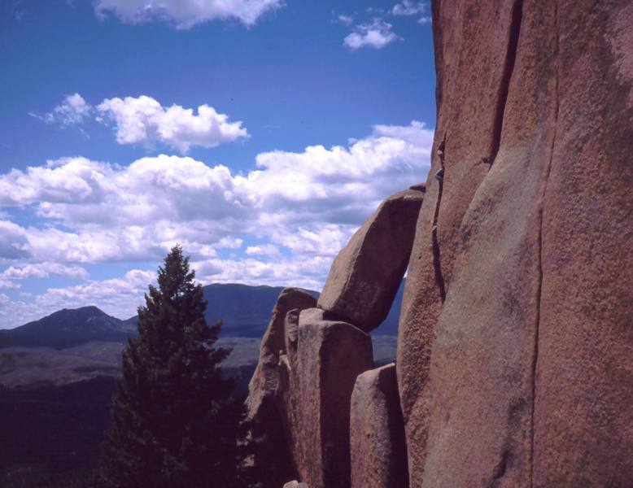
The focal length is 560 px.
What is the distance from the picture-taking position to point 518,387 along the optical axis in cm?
535

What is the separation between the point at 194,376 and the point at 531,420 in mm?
15570

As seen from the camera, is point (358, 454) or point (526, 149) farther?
point (358, 454)

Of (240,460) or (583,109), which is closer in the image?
(583,109)

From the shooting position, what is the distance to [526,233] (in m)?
5.57

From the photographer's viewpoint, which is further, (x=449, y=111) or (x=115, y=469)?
(x=115, y=469)

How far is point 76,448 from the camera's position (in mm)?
69938

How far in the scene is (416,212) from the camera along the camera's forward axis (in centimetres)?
1109

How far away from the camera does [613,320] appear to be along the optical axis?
181 inches

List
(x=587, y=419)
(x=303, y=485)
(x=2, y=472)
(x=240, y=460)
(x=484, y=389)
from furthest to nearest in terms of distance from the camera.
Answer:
(x=2, y=472), (x=240, y=460), (x=303, y=485), (x=484, y=389), (x=587, y=419)

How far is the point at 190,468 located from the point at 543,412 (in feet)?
47.8

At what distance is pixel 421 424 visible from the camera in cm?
807

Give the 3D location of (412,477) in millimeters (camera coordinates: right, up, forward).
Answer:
(1368, -3346, 8062)

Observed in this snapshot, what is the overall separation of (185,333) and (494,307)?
15881 mm

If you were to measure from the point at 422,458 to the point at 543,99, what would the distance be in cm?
508

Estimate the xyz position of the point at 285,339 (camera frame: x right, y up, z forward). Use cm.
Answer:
(-83, -261, 1538)

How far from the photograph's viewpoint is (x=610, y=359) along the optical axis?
4.57 meters

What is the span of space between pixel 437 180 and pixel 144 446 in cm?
1435

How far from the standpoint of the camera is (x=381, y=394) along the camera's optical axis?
8969mm

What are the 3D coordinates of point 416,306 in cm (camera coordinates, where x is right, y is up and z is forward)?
(150, -93, 842)

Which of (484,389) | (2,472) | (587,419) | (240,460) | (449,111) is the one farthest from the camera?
(2,472)

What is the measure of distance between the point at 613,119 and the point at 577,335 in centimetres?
186

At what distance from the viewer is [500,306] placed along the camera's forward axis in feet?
19.0
